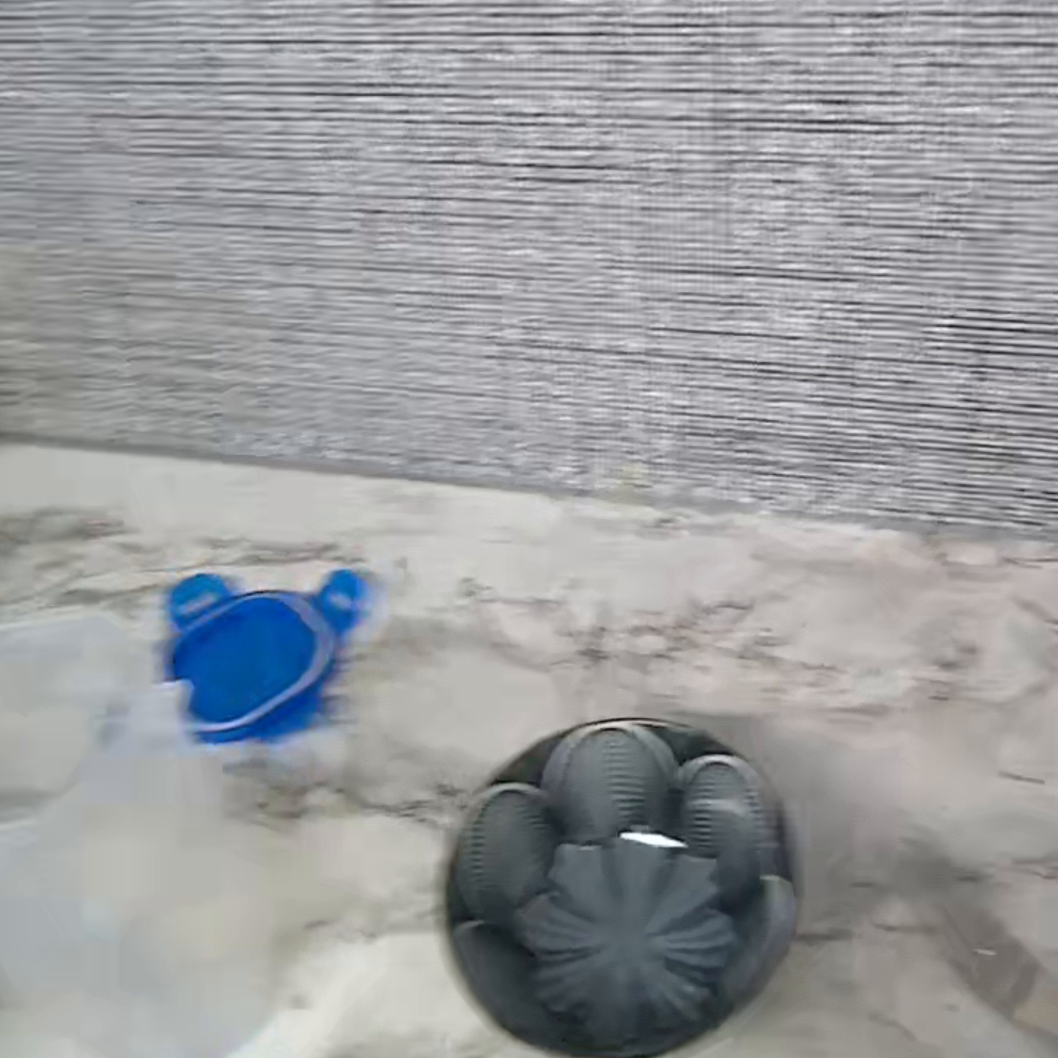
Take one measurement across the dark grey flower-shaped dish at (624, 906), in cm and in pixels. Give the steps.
Real size ≈ 11.4 cm
Edge pixels: (445, 912), (790, 870)
Size in the image = √((790 - 445)² + (912 - 870)²) = 348 px
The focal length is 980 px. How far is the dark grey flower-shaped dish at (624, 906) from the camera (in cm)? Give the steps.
Depth = focal length × real size / size in the image = 980 × 11.4 / 348 = 32.1 cm
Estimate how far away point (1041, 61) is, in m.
0.366
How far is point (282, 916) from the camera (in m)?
0.382
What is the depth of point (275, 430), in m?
0.577
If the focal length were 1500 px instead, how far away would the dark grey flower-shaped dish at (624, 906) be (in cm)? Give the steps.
Depth = focal length × real size / size in the image = 1500 × 11.4 / 348 = 49.1 cm
